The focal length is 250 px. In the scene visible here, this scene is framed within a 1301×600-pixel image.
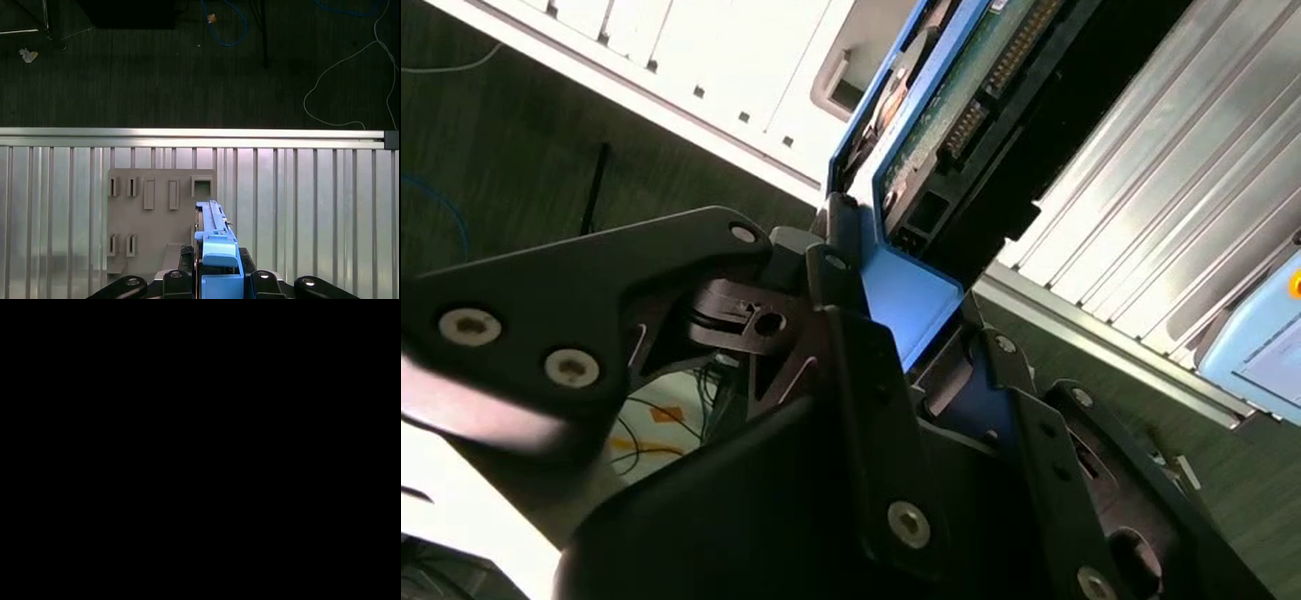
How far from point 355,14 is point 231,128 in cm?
94.3

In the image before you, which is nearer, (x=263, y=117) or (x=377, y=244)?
(x=377, y=244)

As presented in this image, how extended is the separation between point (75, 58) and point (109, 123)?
1.294 feet

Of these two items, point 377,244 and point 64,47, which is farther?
point 64,47

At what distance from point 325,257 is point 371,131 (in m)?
0.267

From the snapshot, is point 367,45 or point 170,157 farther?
point 367,45

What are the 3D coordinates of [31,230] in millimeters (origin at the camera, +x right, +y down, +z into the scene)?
(-326, 150, 473)

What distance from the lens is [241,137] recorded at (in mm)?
484

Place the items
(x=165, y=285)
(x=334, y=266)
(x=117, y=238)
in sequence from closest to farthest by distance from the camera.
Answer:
(x=165, y=285), (x=117, y=238), (x=334, y=266)

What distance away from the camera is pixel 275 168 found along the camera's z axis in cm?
48.8

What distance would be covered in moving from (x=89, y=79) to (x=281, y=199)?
1.219m

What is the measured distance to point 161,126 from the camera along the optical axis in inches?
51.90

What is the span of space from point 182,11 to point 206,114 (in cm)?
57.9

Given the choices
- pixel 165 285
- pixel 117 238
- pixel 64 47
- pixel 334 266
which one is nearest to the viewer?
pixel 165 285

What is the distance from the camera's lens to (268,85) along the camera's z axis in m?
1.329

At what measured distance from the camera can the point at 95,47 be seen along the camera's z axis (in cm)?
131.6

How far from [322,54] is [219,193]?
1.235m

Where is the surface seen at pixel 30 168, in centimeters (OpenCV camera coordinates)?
(-33.1, 3.0, 47.6)

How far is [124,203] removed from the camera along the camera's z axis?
0.466m

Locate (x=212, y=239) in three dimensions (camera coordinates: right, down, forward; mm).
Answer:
(6, 44, 126)

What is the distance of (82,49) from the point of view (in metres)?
1.314

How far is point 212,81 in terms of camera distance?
1323 millimetres

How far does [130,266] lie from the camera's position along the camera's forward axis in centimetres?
46.3
